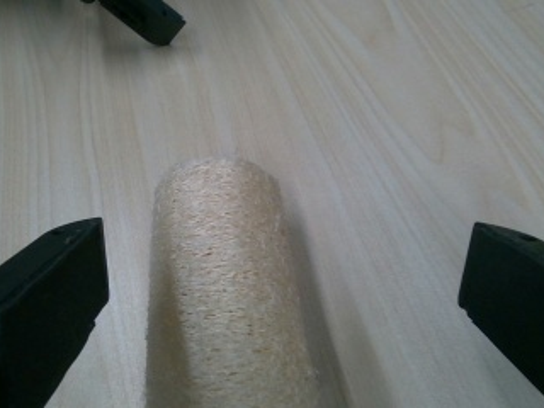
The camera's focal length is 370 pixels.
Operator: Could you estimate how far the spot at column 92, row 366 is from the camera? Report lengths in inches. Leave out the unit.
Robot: 5.2
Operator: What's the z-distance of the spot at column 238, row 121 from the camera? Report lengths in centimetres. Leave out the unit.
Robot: 18.2
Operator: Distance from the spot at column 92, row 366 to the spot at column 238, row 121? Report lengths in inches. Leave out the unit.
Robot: 4.9
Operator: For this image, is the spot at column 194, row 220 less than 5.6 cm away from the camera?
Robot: No.
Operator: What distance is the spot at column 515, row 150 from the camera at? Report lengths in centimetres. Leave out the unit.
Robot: 17.2
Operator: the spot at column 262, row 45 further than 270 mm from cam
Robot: No.
